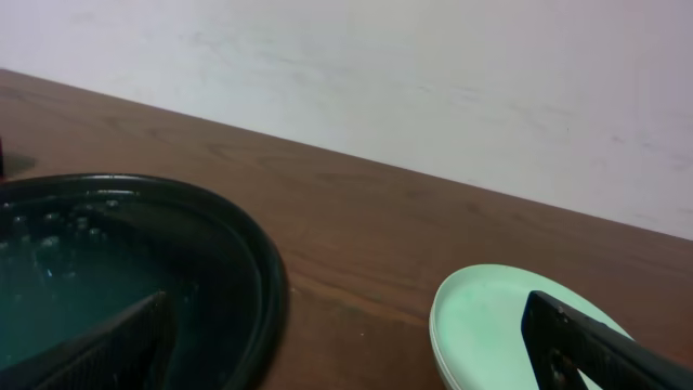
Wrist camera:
**Question:** Tell me how far into the scene the spot at pixel (434, 215) sits, measured from the camera. Give it in centimeters.
**Answer:** 49.0

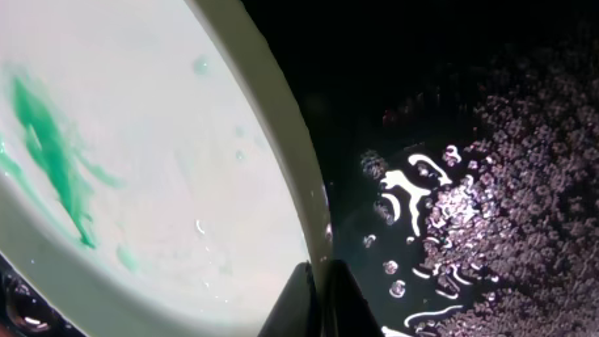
**Question:** Tell me how far into the scene the spot at pixel (494, 95) sits, measured from the camera. Give it in centimeters.
**Answer:** 9.7

